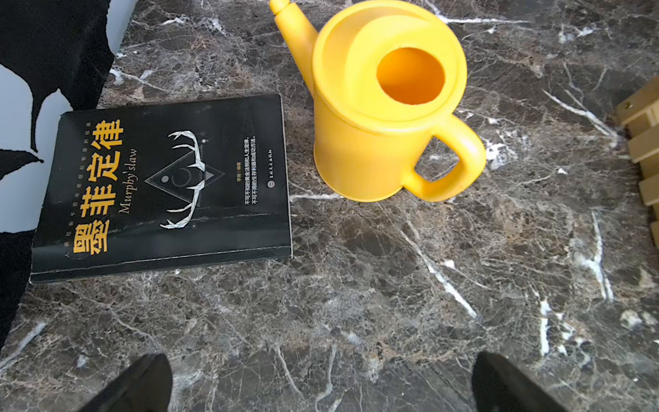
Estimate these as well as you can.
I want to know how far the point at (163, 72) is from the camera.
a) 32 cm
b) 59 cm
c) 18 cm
a
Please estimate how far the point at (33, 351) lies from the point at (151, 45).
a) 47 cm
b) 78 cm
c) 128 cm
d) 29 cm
d
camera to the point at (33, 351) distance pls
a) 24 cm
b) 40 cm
a
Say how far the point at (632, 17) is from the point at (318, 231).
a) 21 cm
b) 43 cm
b
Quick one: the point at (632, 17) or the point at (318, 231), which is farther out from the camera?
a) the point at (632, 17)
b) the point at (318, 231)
a
